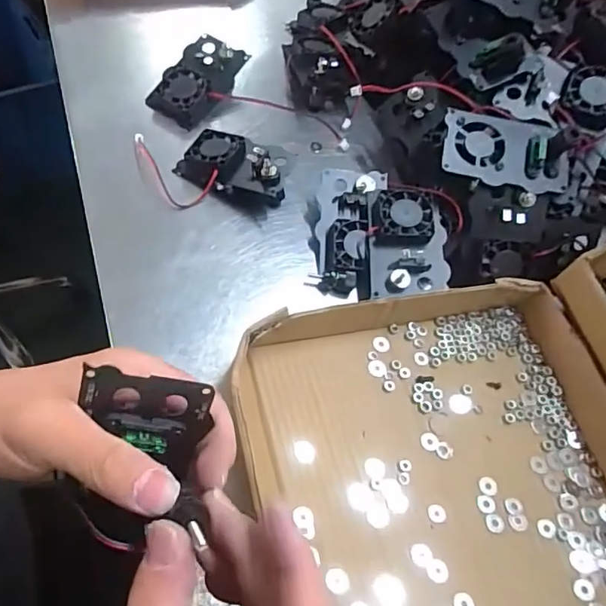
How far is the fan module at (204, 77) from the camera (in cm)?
46.5
